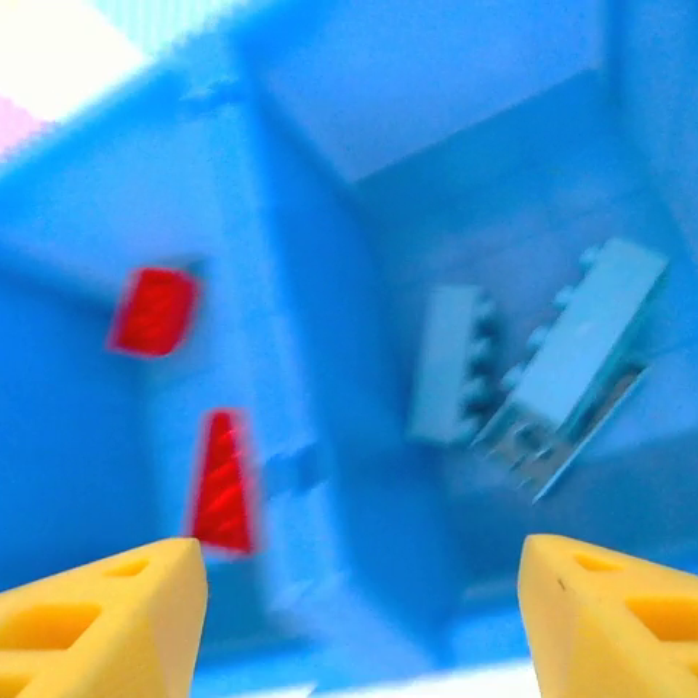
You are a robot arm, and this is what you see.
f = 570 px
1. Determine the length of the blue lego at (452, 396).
2.6in.
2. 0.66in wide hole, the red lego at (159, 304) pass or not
No.
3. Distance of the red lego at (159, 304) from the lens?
12.3in.
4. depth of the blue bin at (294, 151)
9.1in.
